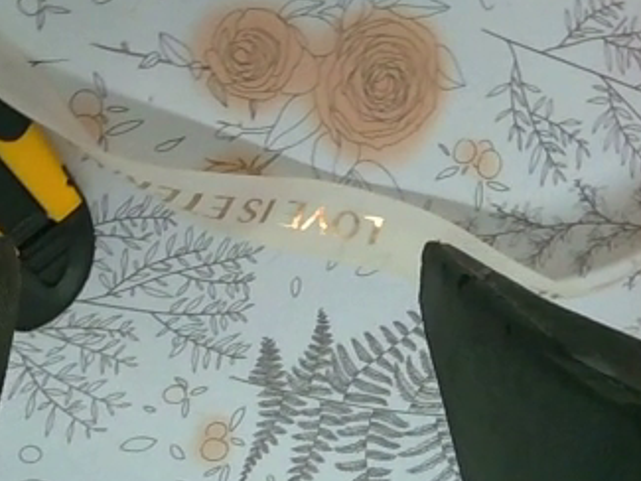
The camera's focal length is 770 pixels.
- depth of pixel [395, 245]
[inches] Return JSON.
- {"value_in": 10.0}
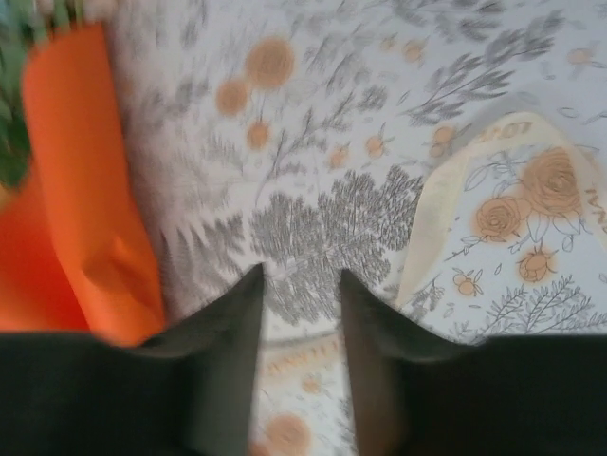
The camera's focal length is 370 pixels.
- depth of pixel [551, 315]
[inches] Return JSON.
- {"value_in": 9.7}
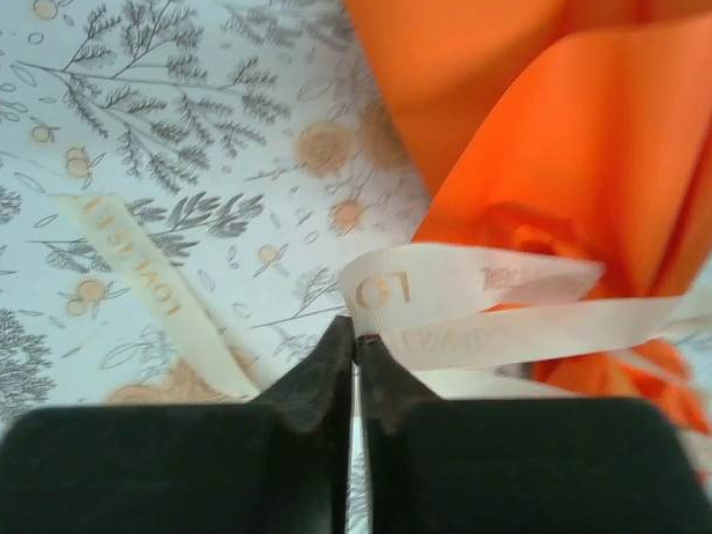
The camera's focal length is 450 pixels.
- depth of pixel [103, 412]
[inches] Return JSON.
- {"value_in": 1.3}
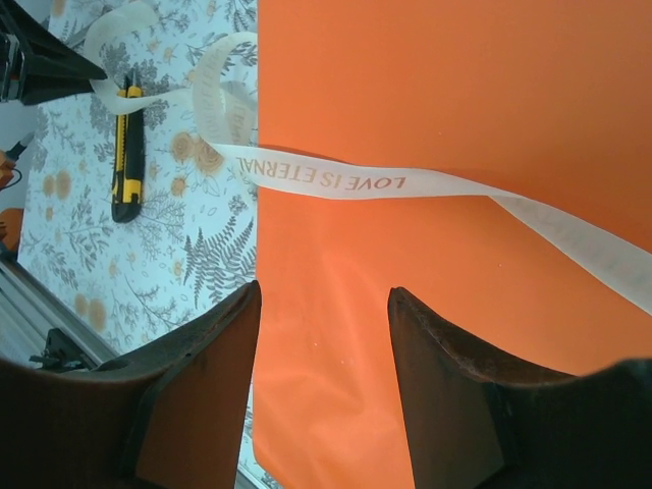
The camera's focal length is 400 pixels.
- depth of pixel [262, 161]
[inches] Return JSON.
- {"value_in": 10.0}
